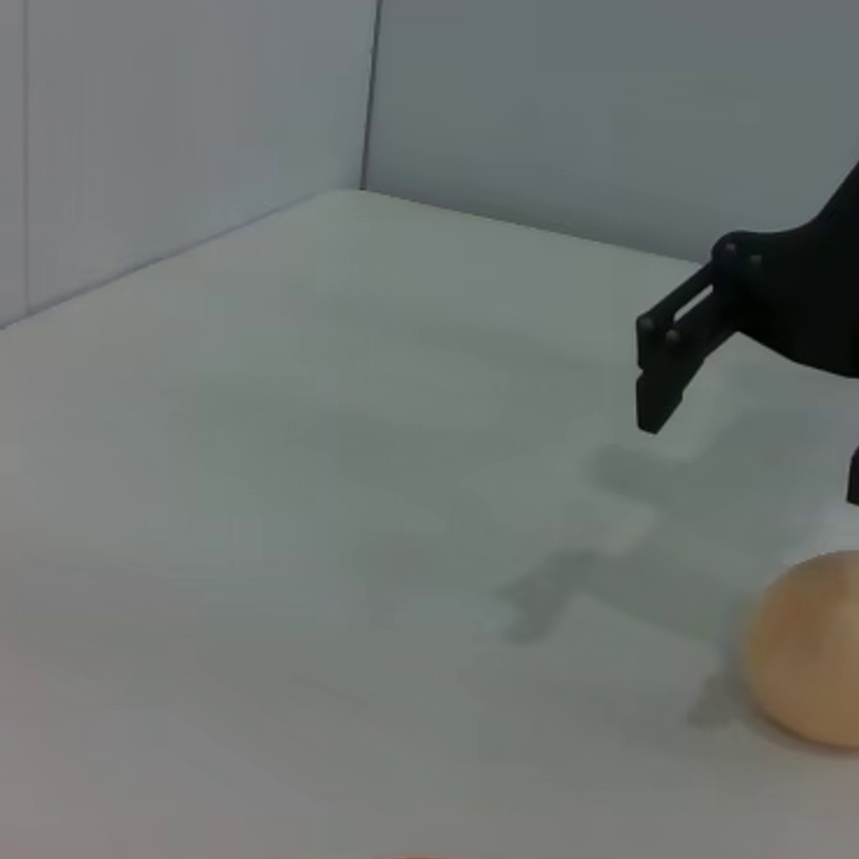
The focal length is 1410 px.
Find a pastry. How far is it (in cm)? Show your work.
Location: (848, 651)
Edge pixels: (842, 551), (842, 748)
Size in the image = 748 - 551 = 197 px
Real size ≈ 6.2 cm
Depth = focal length * real size / size in the image = 1410 * 6.2 / 197 = 44.4 cm
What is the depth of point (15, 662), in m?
0.42
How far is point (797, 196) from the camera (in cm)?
89.5
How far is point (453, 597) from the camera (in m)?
0.49
